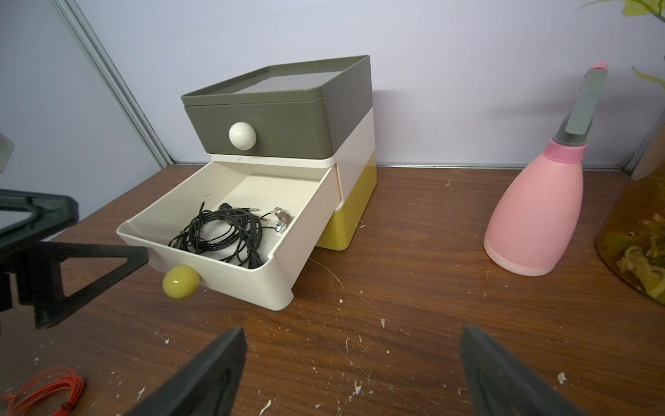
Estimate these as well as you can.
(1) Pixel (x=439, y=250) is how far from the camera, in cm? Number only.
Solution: 34.2
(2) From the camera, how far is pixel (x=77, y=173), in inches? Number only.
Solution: 22.4
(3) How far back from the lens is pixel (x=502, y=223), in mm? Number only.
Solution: 290
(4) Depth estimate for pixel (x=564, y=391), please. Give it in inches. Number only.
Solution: 8.0
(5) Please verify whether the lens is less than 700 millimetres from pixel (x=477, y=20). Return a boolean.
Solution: True
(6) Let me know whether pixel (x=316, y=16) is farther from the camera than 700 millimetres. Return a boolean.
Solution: False
